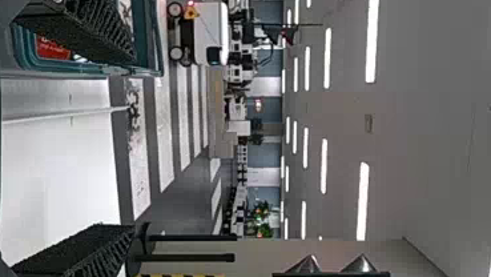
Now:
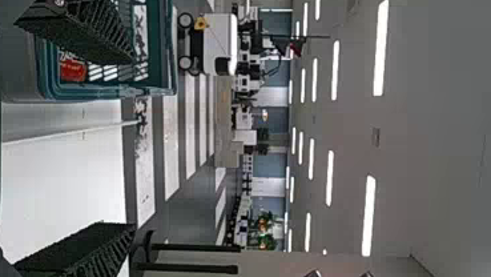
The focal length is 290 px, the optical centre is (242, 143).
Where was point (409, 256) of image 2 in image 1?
[402, 238]
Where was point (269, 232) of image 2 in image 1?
[265, 221]
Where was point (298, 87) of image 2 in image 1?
[291, 76]
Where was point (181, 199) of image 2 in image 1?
[177, 190]
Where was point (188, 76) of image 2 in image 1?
[179, 67]
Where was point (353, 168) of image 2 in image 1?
[346, 155]
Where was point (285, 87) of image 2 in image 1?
[278, 76]
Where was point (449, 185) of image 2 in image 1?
[440, 168]
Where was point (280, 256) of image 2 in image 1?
[276, 243]
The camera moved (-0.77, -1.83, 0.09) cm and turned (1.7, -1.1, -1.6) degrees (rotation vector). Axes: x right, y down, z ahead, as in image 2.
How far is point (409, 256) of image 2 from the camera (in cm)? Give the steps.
In image 1: (402, 238)
Lens distortion: small
Without the rotation = (402, 238) rotated by (-1.7, 1.1, 1.6) degrees = (408, 253)
Shift in y = 253 - 256 = -3 px, too small to triangulate
Estimated depth ≈ 306.9 cm
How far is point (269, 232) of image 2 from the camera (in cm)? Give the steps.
In image 1: (265, 221)
Lens distortion: small
Without the rotation = (265, 221) rotated by (-1.7, 1.1, 1.6) degrees = (268, 231)
Shift in x = 268 - 269 = -1 px, too small to triangulate
Estimated depth ≈ 1035.0 cm
